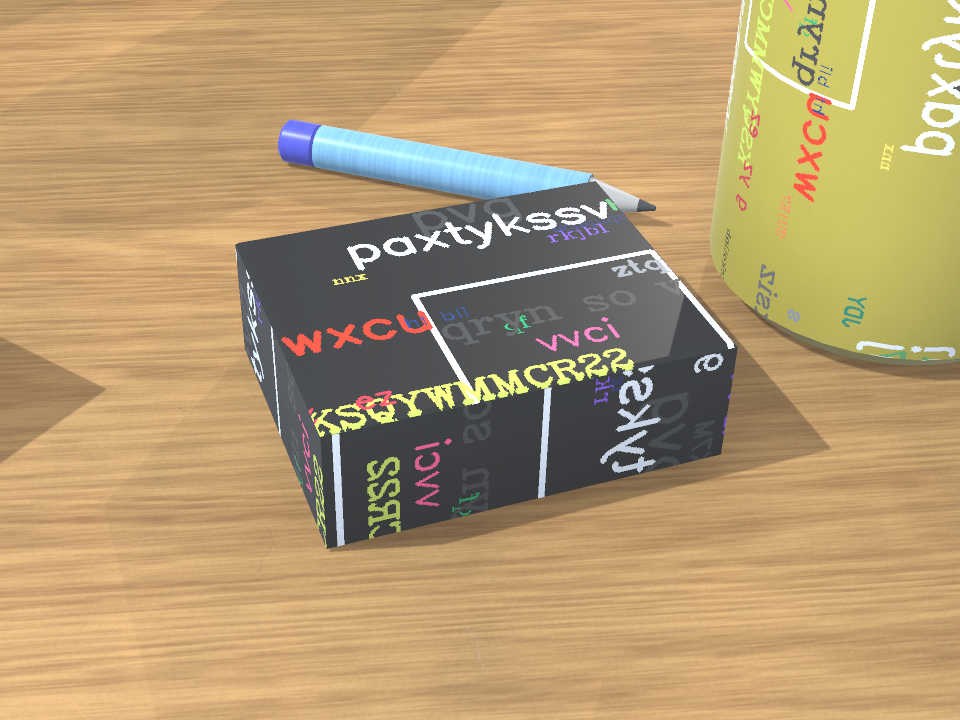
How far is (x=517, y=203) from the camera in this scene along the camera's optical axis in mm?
330

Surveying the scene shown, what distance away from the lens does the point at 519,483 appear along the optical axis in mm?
289

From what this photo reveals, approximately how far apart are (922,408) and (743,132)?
0.073 m

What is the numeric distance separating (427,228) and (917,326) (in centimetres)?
10.9

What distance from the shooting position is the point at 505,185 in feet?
1.244

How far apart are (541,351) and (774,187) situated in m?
0.073

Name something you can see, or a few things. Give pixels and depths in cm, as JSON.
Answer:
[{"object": "marker", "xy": [430, 165], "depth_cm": 38.4}]

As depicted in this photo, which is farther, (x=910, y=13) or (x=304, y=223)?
(x=304, y=223)

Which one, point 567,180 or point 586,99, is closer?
point 567,180

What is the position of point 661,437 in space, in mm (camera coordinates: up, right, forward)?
(-16, 37, 296)

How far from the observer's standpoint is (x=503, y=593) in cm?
27.4

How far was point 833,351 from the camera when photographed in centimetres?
33.5

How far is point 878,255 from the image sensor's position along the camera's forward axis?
31.1 cm

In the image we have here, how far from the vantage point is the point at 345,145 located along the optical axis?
390 mm

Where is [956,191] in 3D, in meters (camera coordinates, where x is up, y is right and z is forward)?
(0.034, 0.098, 0.299)

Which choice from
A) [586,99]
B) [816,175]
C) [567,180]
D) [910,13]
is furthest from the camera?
[586,99]

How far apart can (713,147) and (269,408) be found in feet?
0.543

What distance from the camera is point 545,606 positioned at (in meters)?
0.271
